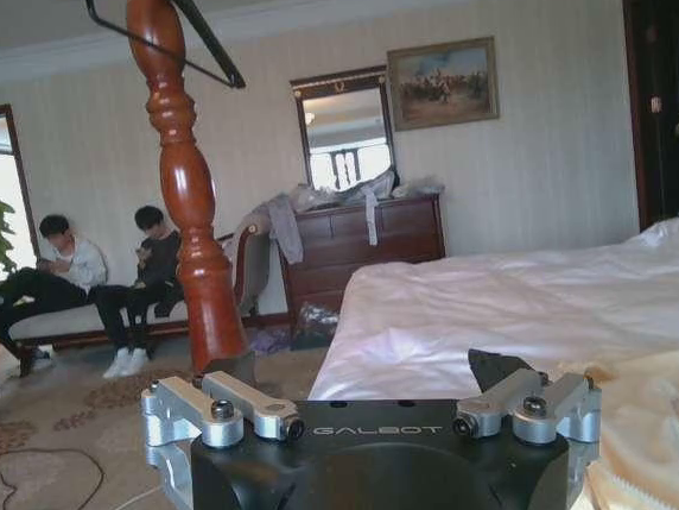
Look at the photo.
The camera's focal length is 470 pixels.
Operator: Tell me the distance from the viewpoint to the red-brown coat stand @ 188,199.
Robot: 71.7 cm
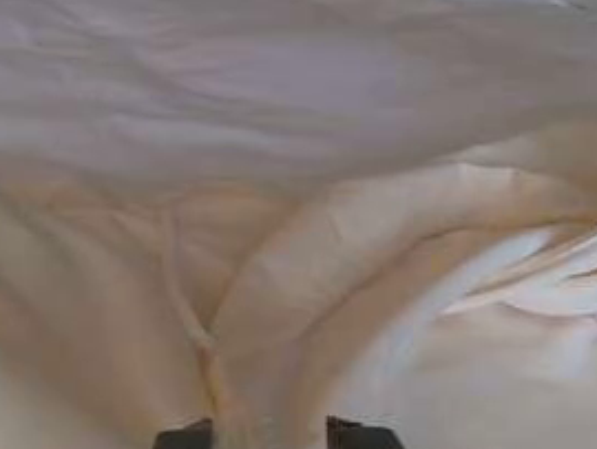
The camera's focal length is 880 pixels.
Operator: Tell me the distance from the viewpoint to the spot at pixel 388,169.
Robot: 57.0 cm
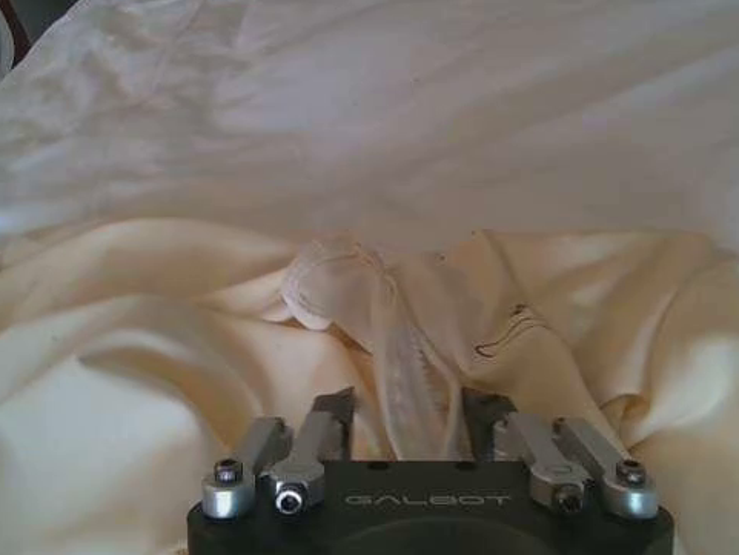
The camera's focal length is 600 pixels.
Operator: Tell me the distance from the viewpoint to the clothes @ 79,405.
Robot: 23.3 cm
